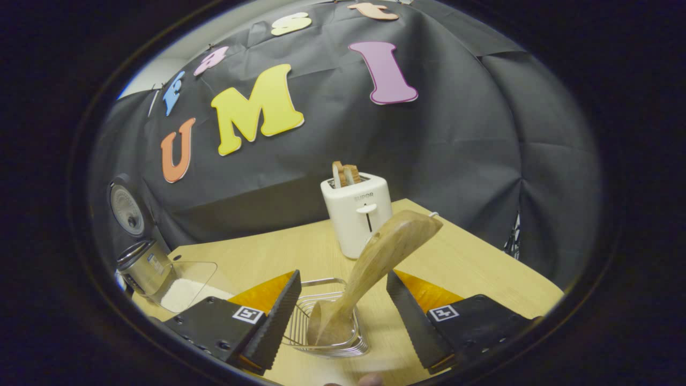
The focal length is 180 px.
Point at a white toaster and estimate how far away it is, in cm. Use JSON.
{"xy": [358, 202], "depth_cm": 29.9}
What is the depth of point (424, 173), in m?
0.51
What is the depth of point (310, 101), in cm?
42.8
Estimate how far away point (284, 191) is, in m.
0.55
